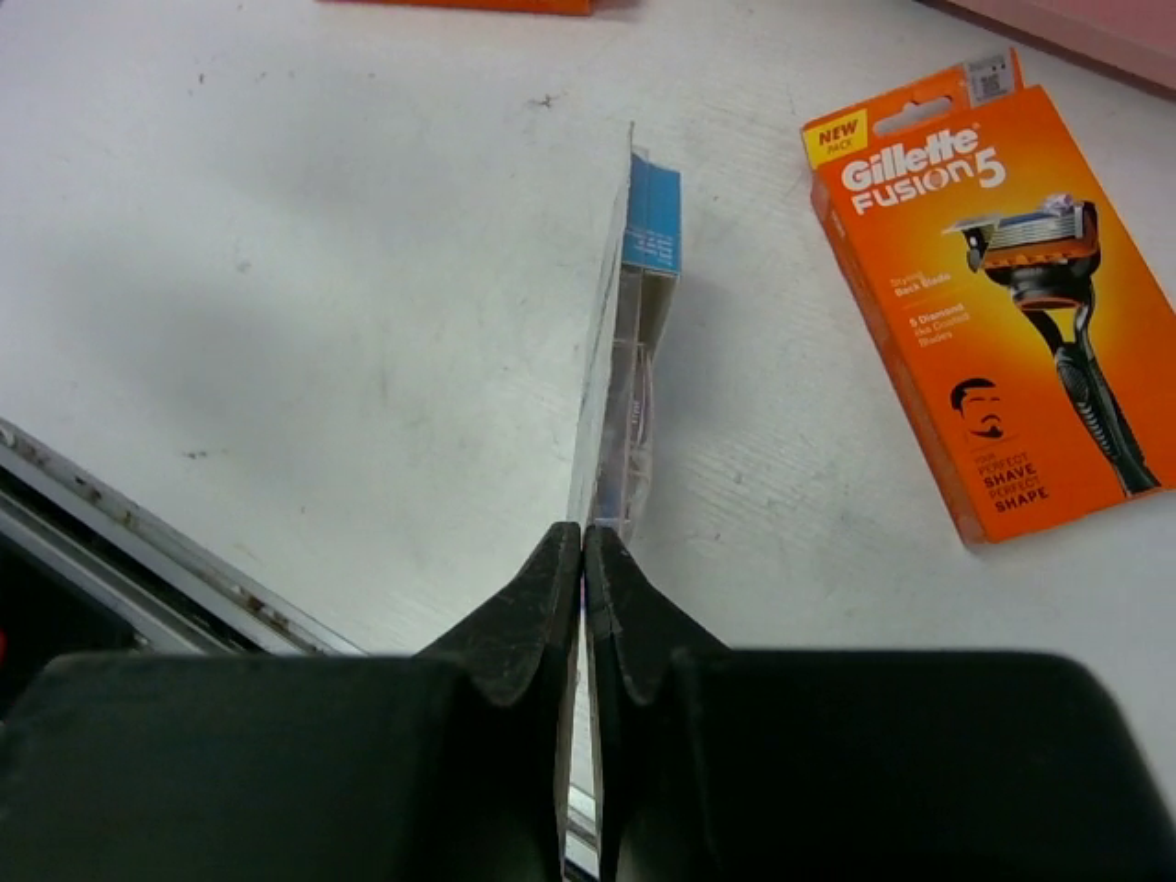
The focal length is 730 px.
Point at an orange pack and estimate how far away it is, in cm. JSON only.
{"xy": [1018, 313], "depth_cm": 28.6}
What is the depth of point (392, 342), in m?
0.37
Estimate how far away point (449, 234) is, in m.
0.37
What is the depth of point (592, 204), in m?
0.36
